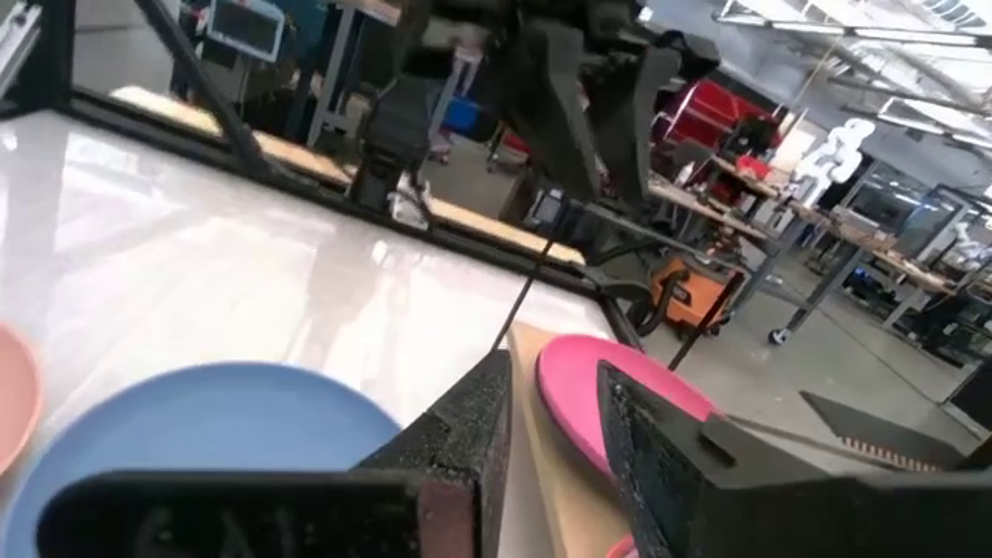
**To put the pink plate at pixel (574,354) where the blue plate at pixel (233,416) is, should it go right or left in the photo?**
left

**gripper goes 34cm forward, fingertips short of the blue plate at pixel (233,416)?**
no

